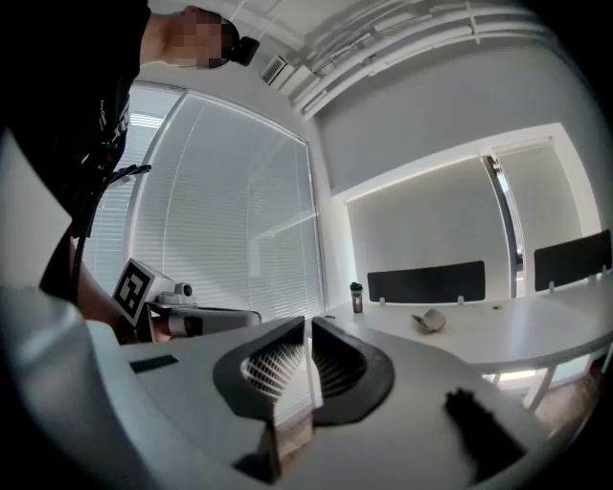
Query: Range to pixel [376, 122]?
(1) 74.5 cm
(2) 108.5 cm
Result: (2)
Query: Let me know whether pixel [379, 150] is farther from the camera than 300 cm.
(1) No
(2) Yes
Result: (1)
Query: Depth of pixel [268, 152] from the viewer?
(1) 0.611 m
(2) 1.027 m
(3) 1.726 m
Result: (2)
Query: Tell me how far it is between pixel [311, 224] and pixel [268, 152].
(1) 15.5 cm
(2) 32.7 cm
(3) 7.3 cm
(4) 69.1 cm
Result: (4)
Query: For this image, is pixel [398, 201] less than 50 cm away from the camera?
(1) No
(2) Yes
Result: (1)
